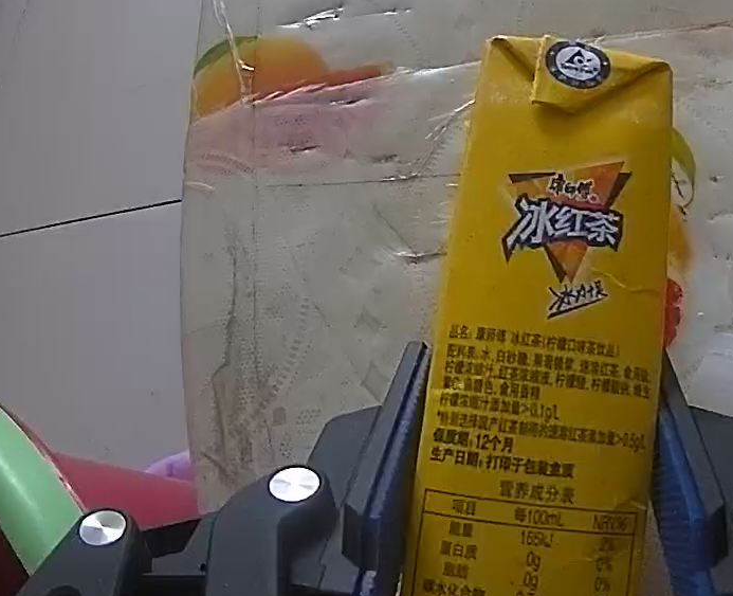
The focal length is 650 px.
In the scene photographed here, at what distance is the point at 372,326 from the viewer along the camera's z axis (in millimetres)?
164

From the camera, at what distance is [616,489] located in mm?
87

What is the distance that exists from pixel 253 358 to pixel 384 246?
0.046 m

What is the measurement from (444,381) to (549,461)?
0.063 feet

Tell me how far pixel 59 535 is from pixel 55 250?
28.15 inches

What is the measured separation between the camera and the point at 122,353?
0.692m

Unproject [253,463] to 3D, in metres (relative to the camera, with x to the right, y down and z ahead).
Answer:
(-0.030, 0.042, 0.162)

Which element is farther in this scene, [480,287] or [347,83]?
[347,83]

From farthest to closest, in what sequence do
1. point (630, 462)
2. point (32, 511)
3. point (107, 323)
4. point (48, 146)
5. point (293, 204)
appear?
point (48, 146)
point (107, 323)
point (293, 204)
point (32, 511)
point (630, 462)

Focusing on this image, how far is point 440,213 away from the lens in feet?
0.551

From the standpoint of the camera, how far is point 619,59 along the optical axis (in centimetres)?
10.5

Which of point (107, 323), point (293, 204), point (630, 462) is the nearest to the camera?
point (630, 462)

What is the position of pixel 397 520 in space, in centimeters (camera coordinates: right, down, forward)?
(0.3, 3.1, 8.7)

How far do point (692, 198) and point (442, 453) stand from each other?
10.6 cm

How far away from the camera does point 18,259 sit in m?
0.771

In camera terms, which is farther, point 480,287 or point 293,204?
point 293,204

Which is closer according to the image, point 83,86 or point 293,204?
point 293,204

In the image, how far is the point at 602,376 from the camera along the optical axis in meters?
0.091

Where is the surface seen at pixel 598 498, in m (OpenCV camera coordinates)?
(0.032, 0.030, 0.087)

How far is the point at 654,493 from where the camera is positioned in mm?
89

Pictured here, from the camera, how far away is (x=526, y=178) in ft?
0.332

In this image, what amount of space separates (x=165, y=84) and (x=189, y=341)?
71.0 cm
